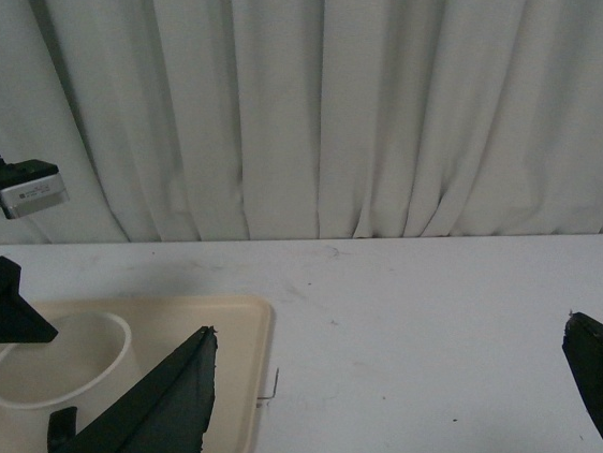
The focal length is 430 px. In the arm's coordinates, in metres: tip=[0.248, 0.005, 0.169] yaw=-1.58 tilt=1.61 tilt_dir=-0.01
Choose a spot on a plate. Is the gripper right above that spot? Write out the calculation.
Plate: pixel (236, 399)
Where the gripper would land: below the image
Offset right in the image ≈ -0.106 m
Offset up in the image ≈ 0.194 m
Image right, in the arm's axes = (cos(yaw), sin(yaw)) = (cos(-1.58), sin(-1.58)) = (-0.009, -1.000)
Image up, in the arm's axes = (-sin(yaw), cos(yaw)) = (1.000, -0.009)
Move = offset right × image right + offset up × image up = -0.106 × (-0.009, -1.000) + 0.194 × (1.000, -0.009) = (0.195, 0.104) m
New position = tip + move = (0.248, 0.005) + (0.195, 0.104) = (0.443, 0.109) m
Length of the move = √(0.195² + 0.104²) = 0.221 m
Lined up (within 0.02 m)? 0.221 ≥ 0.02, so no
